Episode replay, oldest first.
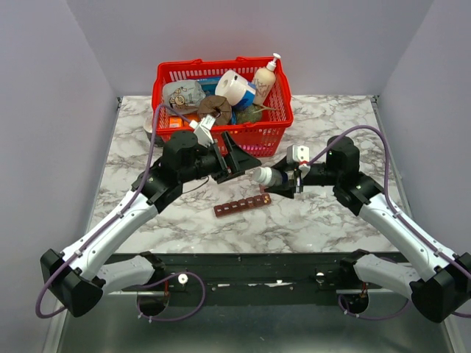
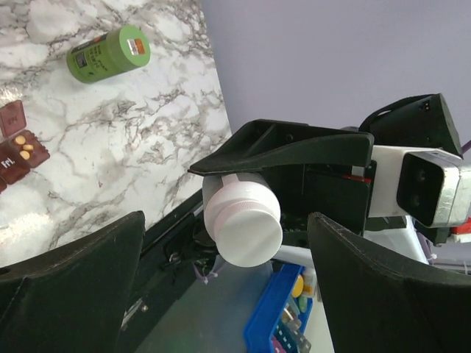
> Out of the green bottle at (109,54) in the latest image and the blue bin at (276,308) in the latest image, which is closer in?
The green bottle
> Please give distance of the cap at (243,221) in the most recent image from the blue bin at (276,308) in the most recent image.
73.2 centimetres
